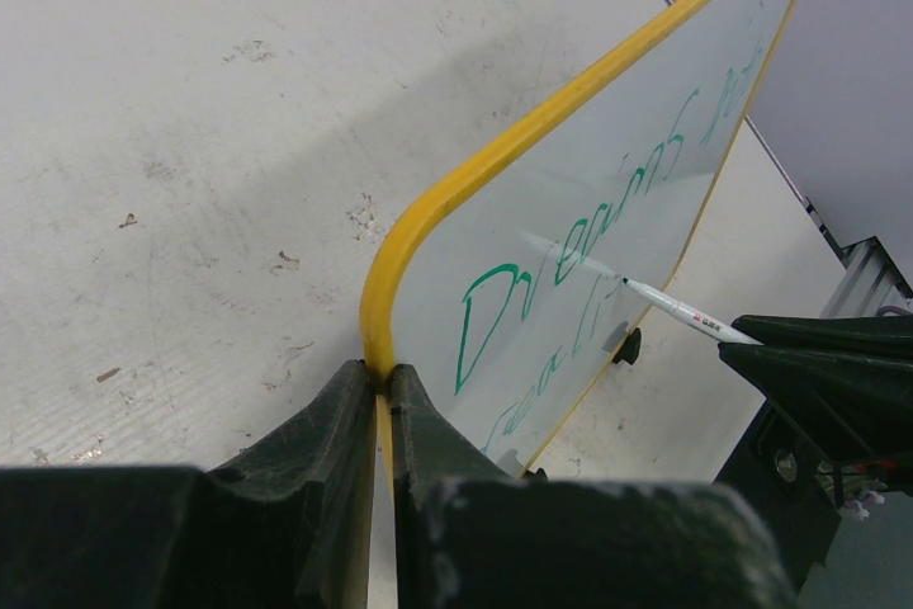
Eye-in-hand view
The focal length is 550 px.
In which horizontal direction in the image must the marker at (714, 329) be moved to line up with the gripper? left
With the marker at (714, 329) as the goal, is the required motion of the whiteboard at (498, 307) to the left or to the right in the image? right
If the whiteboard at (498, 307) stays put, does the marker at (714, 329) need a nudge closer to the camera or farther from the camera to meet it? closer
